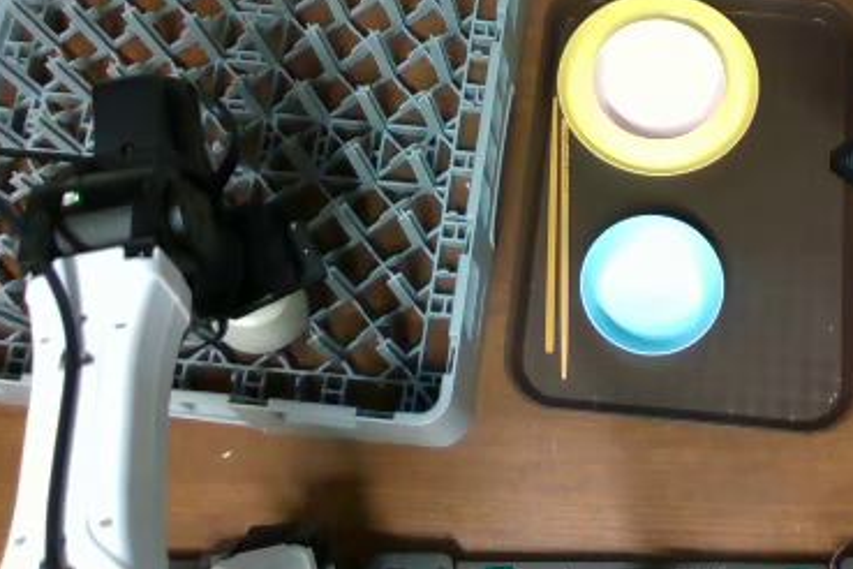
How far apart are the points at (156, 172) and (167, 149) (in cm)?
6.1
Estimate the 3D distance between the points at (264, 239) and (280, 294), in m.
0.039
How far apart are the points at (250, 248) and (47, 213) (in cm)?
18.8
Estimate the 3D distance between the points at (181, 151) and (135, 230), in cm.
11.3
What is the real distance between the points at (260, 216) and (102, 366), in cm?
24.6
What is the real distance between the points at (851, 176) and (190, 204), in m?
0.437
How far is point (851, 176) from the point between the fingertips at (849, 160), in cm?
3.3
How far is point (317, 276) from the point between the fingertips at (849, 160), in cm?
38.7
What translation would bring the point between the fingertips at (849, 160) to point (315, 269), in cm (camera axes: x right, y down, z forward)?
-37.8, 7.5, -4.6
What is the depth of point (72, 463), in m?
0.442
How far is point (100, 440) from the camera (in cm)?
44.9
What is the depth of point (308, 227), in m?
0.729
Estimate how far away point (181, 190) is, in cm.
54.5
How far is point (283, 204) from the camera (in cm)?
73.9
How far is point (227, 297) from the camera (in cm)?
67.8
